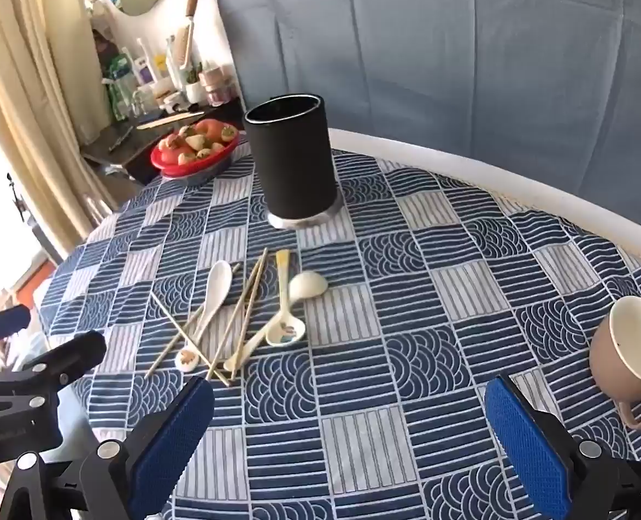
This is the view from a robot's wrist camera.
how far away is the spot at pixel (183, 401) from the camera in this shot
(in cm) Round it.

9 centimeters.

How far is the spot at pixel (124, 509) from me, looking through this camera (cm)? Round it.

5 centimeters.

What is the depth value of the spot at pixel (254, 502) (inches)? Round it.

9 inches.

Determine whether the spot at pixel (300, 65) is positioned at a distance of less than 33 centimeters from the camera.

No.

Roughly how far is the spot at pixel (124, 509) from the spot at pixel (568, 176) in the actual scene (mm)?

593 millimeters.

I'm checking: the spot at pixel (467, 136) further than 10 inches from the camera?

Yes.

